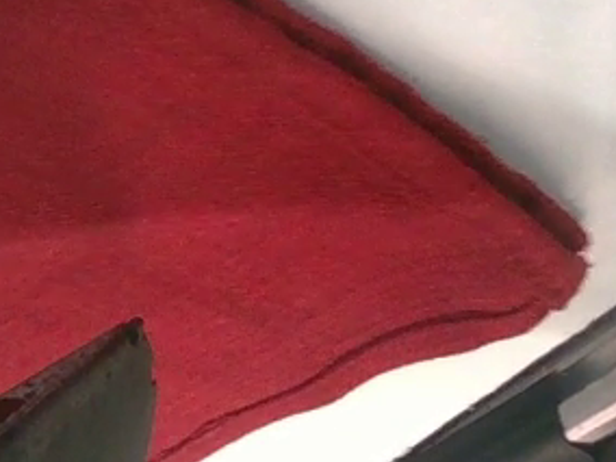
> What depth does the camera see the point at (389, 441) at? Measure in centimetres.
approximately 24 centimetres
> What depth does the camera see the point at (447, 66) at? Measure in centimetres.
approximately 13 centimetres
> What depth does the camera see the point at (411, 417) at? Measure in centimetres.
approximately 23 centimetres
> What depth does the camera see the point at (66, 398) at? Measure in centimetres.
approximately 11 centimetres
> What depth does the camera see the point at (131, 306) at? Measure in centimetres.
approximately 18 centimetres
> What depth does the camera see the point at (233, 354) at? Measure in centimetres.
approximately 20 centimetres
